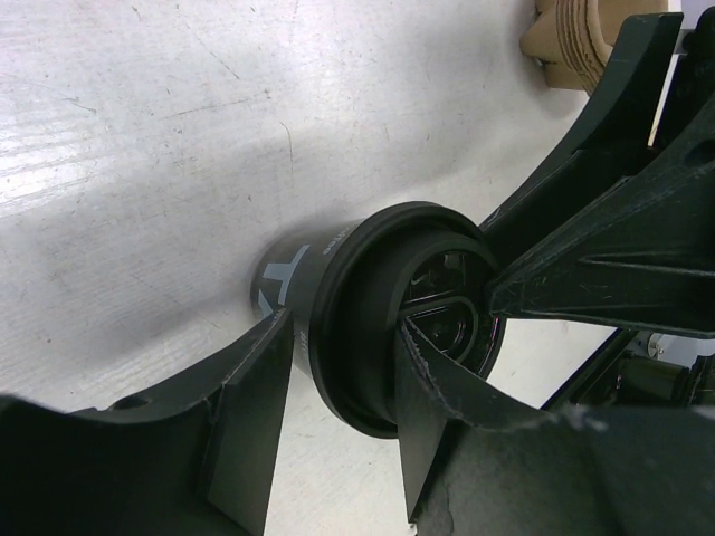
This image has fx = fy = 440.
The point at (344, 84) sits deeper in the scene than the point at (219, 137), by 4 cm.
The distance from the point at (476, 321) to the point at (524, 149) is 24 cm.
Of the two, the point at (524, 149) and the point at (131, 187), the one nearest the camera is the point at (131, 187).
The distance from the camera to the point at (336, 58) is 24 cm.
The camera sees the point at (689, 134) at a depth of 14 cm.
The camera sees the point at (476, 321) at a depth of 17 cm.
